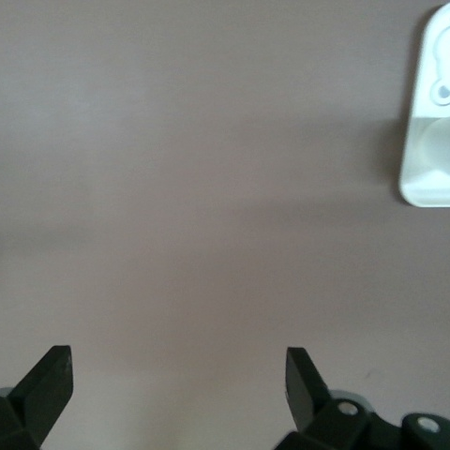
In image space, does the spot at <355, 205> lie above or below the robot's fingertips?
above

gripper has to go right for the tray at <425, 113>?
yes

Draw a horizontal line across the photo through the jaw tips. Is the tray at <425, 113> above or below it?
above

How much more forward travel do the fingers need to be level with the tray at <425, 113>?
approximately 26 centimetres

